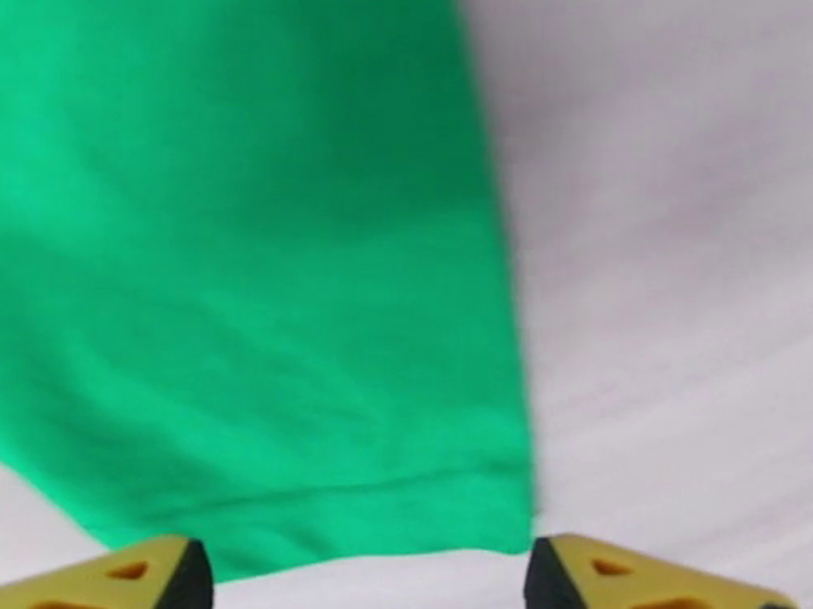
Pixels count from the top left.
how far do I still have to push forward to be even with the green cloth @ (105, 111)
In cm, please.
7.5
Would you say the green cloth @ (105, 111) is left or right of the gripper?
left
